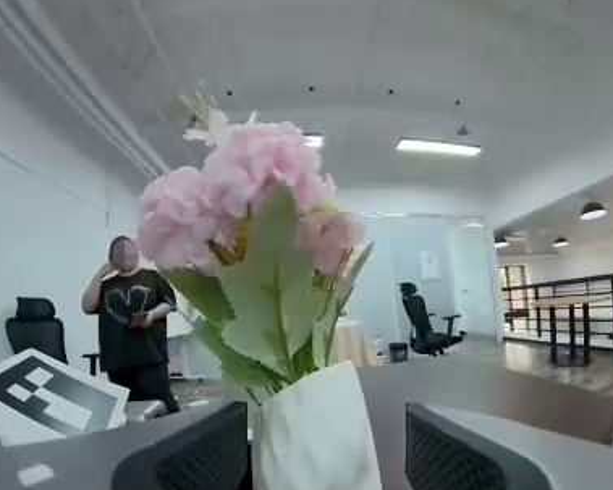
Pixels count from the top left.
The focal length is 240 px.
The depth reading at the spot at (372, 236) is 3.77 metres.
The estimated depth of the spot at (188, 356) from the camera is 3.24 metres.
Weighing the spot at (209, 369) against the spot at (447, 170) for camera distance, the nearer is the spot at (209, 369).
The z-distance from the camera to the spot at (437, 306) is 3.51 metres.
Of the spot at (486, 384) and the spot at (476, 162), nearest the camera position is the spot at (486, 384).
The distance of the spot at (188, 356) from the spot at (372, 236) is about 3.38 metres.
